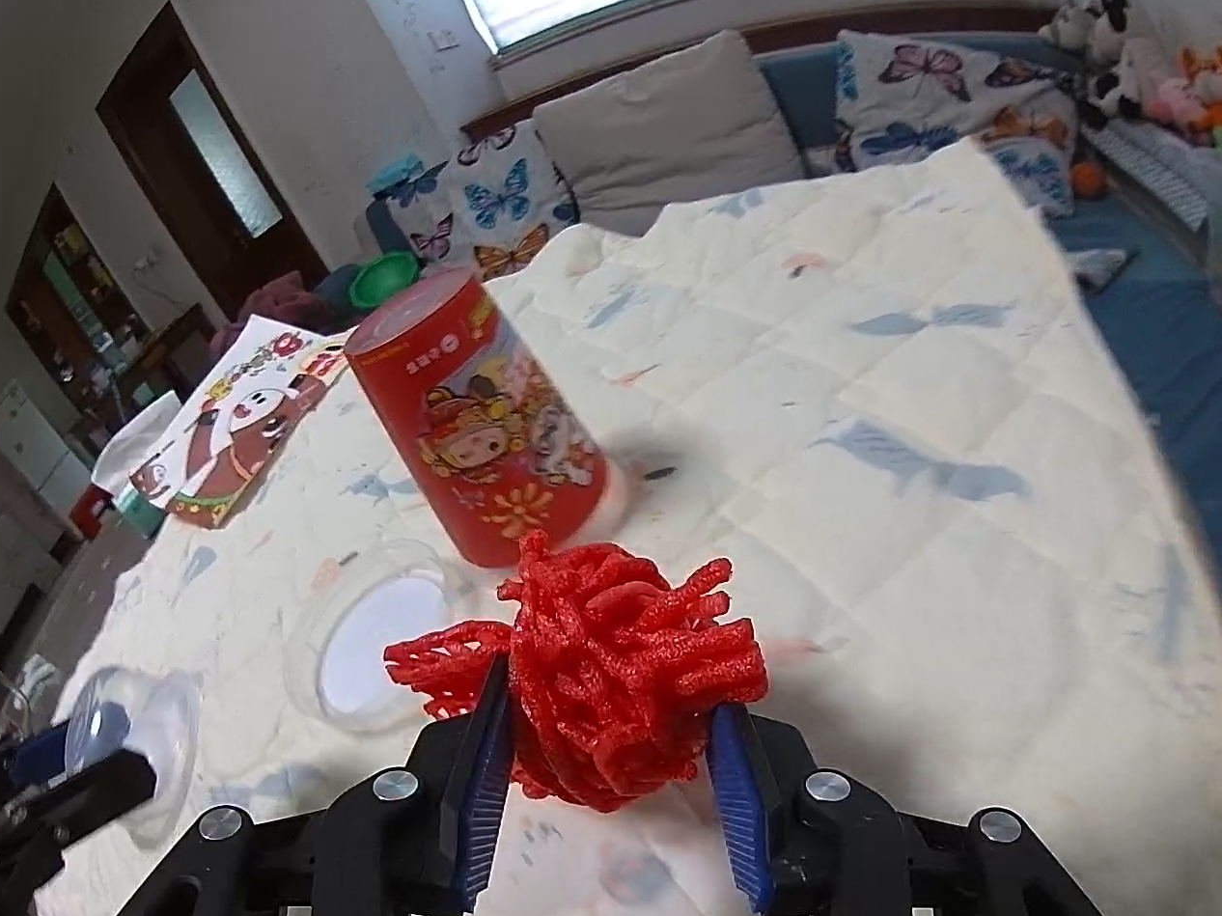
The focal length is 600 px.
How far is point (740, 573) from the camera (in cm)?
21.0
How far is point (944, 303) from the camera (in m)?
0.266
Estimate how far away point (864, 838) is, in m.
0.064
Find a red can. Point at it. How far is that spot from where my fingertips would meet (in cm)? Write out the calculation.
Where the fingertips would meet: at (613, 685), depth ≈ 12.9 cm
Red can: at (484, 431), depth ≈ 20.3 cm
Ahead = object depth - fingertip depth = 20.3 - 12.9 = 7.4 cm
Right of the fingertips ≈ -4.4 cm
Down from the fingertips ≈ -6.8 cm
Distance = sqrt(ahead^2 + right^2 + down^2) = sqrt(7.4^2 + (-4.4)^2 + (-6.8)^2) = 11.0 cm
